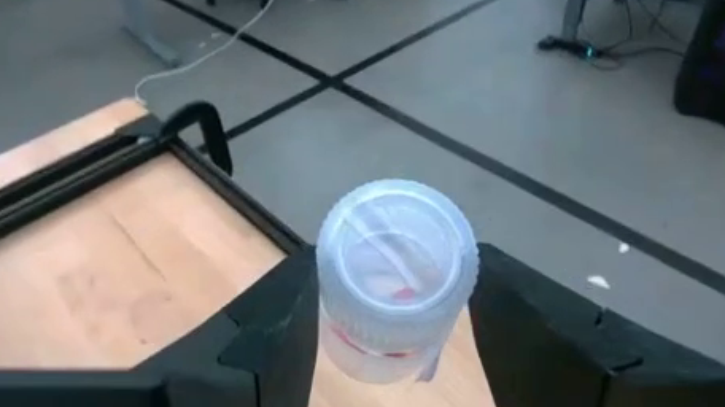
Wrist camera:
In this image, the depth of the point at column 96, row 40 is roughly 9.4 feet.
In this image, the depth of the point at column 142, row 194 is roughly 2.2 feet.
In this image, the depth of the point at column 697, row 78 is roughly 6.5 feet.
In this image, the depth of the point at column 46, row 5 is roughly 10.8 feet.
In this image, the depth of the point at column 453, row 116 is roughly 7.1 feet.
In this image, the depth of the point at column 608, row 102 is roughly 7.1 feet.
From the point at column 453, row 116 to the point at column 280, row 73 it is 2.9 feet.
